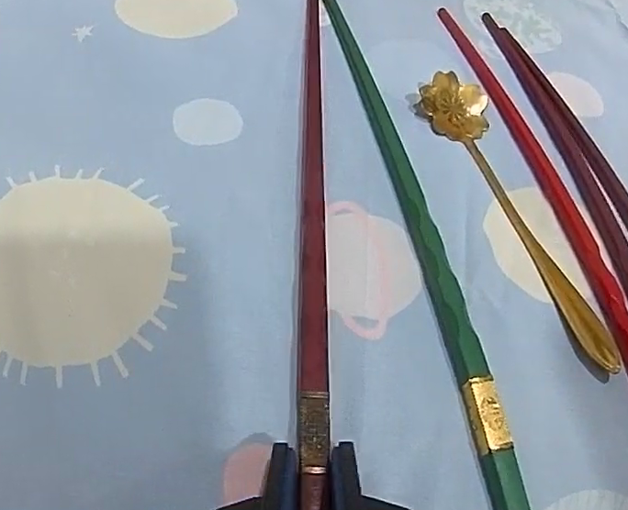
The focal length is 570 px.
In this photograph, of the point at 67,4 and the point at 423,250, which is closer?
the point at 423,250

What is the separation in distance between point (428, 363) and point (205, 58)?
0.141 m

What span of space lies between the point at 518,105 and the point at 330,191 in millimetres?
96

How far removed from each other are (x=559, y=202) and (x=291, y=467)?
5.06 inches

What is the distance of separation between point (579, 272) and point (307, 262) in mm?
87

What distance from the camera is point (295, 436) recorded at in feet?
0.419

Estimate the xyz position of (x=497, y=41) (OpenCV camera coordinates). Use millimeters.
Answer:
(83, -100, 238)

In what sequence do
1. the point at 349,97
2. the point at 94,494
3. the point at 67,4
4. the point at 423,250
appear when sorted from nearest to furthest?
the point at 94,494 → the point at 423,250 → the point at 349,97 → the point at 67,4

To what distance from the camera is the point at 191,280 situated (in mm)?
149

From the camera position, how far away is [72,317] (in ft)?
0.453

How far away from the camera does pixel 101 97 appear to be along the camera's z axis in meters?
0.187

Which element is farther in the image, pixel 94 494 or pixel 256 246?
pixel 256 246

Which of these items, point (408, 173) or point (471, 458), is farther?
point (408, 173)

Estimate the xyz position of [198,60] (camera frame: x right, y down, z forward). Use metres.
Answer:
(-0.044, -0.075, 0.205)

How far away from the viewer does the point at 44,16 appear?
0.713 feet

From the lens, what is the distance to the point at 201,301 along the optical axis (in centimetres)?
14.6

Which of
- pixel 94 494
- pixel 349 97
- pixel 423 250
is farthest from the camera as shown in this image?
pixel 349 97

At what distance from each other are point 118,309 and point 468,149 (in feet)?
0.419

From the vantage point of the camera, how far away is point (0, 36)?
20.8cm

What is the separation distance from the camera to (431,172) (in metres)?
0.182

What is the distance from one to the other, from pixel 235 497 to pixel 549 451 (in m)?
0.080

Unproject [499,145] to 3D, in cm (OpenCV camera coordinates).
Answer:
(6.7, -4.1, 19.6)

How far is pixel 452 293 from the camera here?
0.500ft
